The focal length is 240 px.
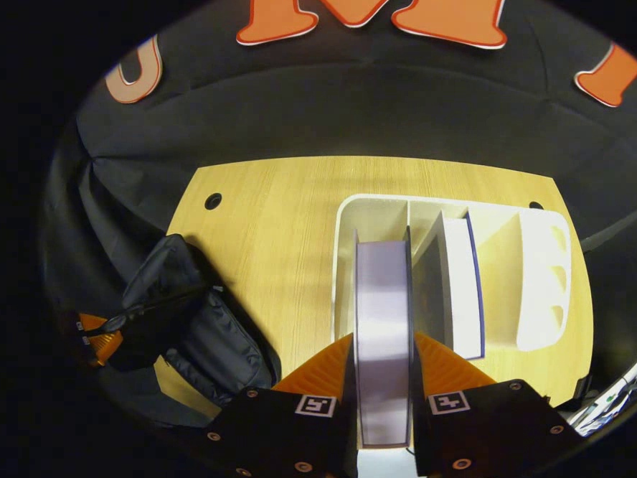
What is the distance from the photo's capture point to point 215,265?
0.48m

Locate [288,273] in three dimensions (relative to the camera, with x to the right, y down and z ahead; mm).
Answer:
(-60, 75, 442)

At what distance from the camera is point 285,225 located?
49.0 cm

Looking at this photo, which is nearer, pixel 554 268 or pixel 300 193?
pixel 554 268

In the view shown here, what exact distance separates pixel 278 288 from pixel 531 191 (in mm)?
672

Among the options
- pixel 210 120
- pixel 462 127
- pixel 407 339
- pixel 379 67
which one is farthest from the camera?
pixel 210 120

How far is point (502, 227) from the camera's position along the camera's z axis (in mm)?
259

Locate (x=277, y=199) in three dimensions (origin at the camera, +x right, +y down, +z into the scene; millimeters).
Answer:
(-99, -101, 525)

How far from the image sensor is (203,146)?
519mm

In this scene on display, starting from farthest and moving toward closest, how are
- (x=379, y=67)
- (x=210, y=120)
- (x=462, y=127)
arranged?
(x=210, y=120) > (x=462, y=127) > (x=379, y=67)

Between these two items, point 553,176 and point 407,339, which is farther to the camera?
point 553,176

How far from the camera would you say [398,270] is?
0.426 feet

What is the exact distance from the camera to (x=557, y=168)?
0.33 m

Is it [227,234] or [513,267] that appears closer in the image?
[513,267]

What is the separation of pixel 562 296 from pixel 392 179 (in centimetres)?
43.7

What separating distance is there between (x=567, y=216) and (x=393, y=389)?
0.69m

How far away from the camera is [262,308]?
424mm

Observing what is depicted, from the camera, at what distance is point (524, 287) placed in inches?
7.77

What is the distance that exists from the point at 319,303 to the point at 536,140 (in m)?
0.60

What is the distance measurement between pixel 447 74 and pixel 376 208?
0.28 meters

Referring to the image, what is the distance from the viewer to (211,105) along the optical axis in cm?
36.2

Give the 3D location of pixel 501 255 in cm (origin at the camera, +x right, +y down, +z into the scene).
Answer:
(26.7, 2.9, 26.2)

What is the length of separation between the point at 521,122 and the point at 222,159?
741 mm
